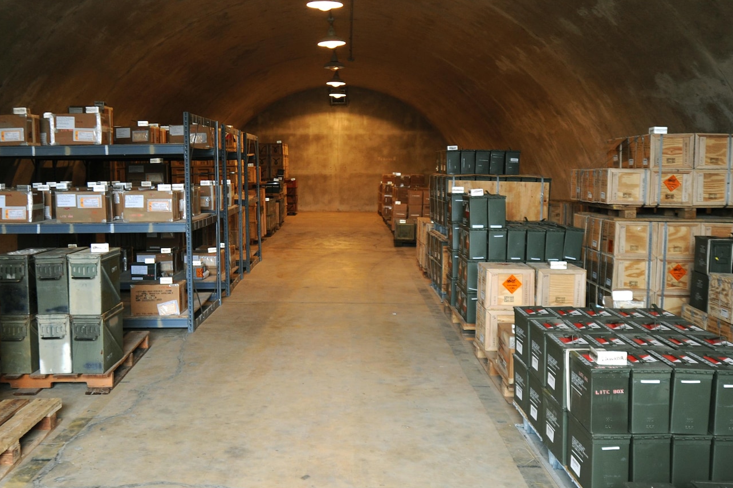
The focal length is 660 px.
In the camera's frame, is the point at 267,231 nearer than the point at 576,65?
No

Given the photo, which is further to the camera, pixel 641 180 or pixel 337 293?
pixel 337 293

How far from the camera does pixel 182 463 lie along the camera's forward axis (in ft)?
16.0

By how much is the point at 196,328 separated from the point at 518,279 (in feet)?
14.1

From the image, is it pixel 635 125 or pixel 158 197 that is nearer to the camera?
pixel 158 197

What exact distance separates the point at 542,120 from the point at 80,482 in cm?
1262

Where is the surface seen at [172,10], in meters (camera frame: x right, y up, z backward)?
(-3.52, 4.25, -11.56)

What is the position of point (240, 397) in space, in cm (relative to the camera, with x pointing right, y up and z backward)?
(-121, -146, -629)

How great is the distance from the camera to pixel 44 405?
5.43 m

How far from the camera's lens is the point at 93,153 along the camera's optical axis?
776 cm

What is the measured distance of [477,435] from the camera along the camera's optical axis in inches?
219

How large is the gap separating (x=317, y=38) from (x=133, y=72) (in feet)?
19.7

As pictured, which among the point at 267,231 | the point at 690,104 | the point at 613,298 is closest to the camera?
the point at 613,298

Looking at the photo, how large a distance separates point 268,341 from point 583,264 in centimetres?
463

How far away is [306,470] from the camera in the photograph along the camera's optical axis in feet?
15.8

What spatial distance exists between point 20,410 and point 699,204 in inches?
312

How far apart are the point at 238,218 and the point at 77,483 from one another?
8982mm

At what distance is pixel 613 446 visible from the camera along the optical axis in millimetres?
4144

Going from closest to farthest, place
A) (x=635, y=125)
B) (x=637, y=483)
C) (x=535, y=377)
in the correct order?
(x=637, y=483) < (x=535, y=377) < (x=635, y=125)

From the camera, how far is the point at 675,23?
7.89 meters

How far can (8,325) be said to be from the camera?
6150 mm

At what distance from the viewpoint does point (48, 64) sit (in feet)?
33.1

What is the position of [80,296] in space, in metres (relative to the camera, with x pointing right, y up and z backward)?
(-2.78, -0.50, -6.23)
